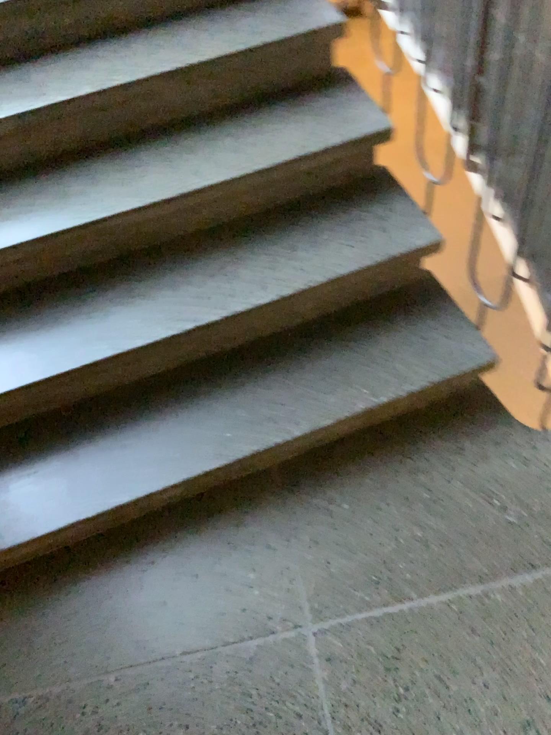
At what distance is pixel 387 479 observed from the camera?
1.49 m

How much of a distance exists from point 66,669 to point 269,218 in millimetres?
1202

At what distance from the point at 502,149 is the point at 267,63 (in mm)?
893

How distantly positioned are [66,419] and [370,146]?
1.06 meters

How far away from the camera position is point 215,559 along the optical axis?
1419 mm

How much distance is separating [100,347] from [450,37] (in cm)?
101

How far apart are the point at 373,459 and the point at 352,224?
0.62m

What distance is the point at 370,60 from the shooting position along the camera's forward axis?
5.91 feet

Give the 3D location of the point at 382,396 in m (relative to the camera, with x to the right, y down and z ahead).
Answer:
(0.26, 0.09, 1.48)

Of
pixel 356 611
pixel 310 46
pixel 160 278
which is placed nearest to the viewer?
pixel 356 611

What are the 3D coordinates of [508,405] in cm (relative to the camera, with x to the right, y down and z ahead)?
(59, 11, 154)

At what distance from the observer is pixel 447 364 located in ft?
4.93

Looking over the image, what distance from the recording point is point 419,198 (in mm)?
1674

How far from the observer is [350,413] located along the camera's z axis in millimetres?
1462

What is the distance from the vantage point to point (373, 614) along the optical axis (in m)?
1.30

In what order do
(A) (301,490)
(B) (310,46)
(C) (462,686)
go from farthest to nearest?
1. (B) (310,46)
2. (A) (301,490)
3. (C) (462,686)

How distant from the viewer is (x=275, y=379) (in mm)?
1547

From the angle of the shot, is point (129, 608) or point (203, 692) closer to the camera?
point (203, 692)

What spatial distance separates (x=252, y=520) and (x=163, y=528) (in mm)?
218

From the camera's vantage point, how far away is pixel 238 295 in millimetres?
1522

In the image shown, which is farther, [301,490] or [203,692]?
[301,490]

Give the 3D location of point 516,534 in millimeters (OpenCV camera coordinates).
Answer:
(540, 387, 1367)
